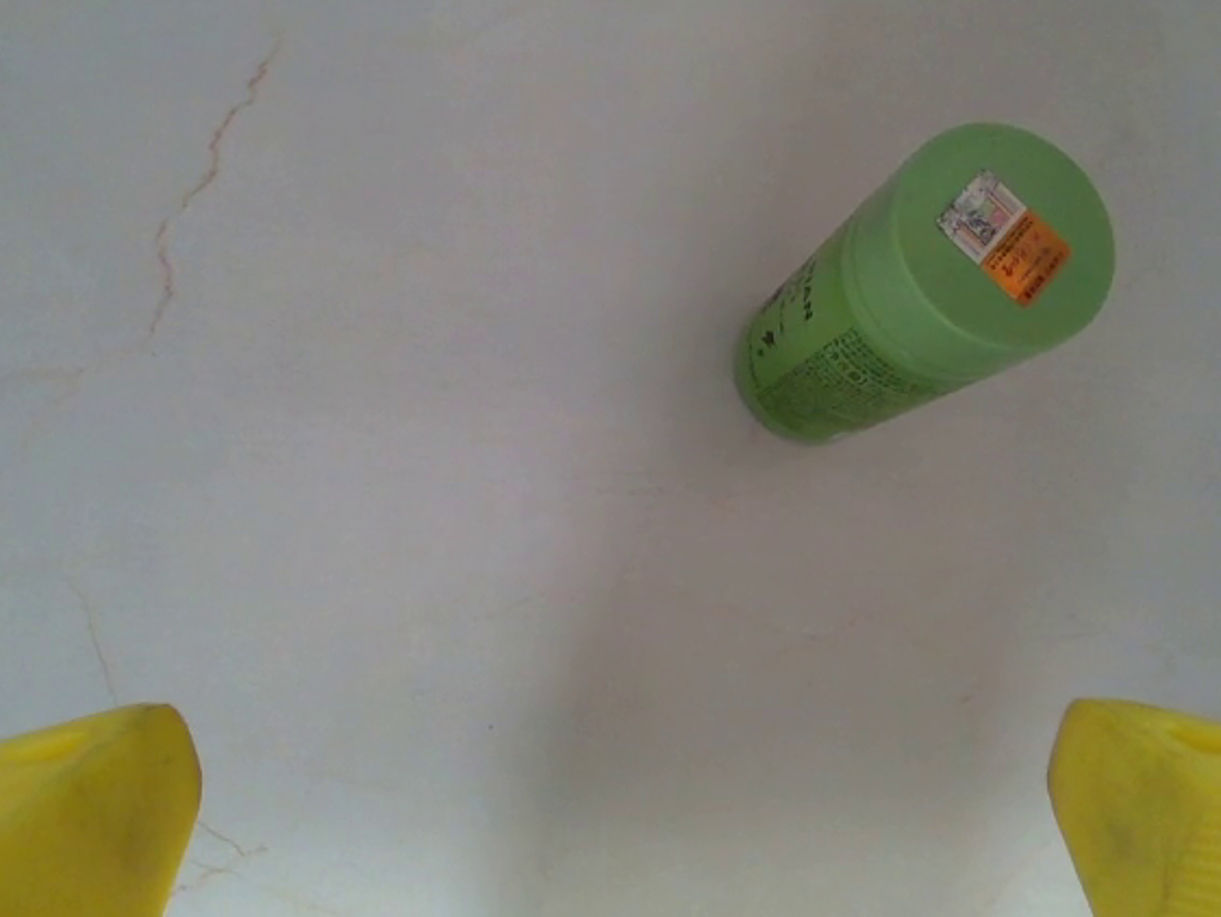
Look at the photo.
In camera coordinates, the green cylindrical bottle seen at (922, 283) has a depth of 16.5 cm.
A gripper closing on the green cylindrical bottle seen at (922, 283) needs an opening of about 4.5 cm.
